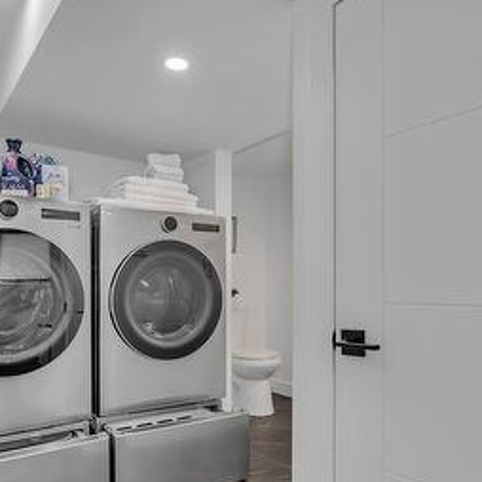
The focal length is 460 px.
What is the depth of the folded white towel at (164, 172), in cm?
280.9
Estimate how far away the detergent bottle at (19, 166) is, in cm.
220.7
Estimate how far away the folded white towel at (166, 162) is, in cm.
283.8
